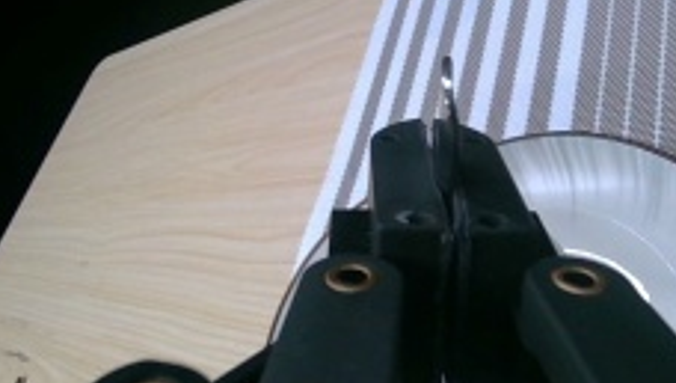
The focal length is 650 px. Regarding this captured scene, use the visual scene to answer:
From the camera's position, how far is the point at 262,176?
42.6 centimetres

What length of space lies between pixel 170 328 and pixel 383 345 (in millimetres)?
379

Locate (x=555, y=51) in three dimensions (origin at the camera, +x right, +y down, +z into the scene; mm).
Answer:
(105, -67, 302)

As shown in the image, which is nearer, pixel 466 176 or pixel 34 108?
pixel 466 176

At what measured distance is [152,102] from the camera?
0.614 m

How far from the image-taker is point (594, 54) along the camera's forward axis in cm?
28.6

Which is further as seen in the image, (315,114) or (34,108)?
(34,108)

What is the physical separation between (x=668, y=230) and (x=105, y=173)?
513mm

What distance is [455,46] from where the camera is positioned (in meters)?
0.355

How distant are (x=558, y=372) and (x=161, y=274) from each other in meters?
0.420

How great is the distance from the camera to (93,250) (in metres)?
0.545

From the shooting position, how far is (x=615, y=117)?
26.6 cm

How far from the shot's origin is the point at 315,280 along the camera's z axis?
0.072 metres

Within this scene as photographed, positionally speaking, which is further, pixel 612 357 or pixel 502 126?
pixel 502 126

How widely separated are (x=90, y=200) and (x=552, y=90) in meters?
0.455

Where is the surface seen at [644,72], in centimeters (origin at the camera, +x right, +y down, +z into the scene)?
(13.0, -5.0, 26.4)

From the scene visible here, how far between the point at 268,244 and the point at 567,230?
7.49 inches

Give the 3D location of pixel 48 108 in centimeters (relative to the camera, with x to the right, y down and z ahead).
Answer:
(-56.5, -16.4, 126.8)

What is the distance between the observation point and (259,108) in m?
0.469

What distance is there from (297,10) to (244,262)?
0.215m

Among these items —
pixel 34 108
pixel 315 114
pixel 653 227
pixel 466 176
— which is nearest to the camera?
pixel 466 176

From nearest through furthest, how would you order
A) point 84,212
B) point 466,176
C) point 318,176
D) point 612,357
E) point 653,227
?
point 612,357 < point 466,176 < point 653,227 < point 318,176 < point 84,212

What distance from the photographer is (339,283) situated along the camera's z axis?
2.85 inches
